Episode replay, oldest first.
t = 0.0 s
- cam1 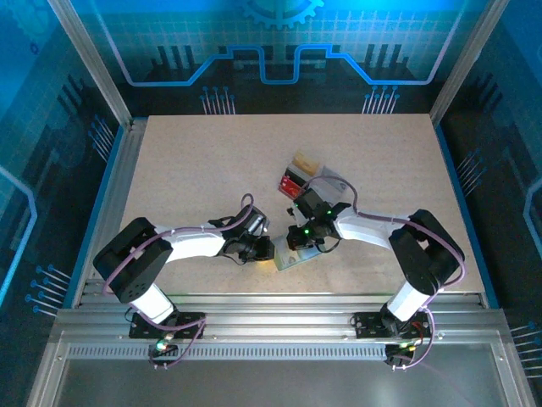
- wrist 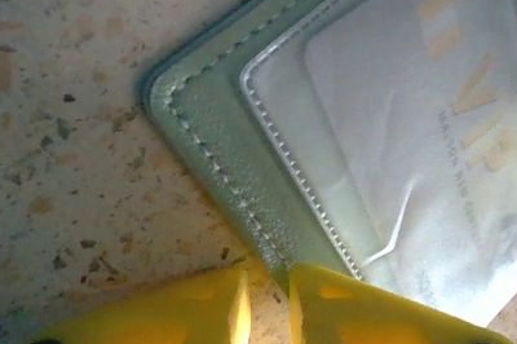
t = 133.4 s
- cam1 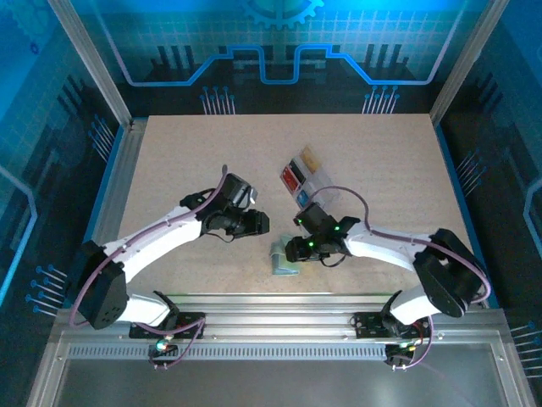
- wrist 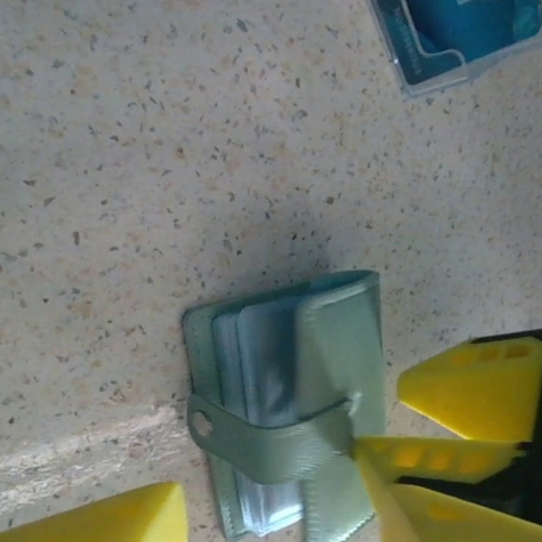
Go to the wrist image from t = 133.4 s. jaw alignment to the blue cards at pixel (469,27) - right: 3 inches, up: 3 inches
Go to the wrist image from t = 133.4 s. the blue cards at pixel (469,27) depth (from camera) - 8 inches
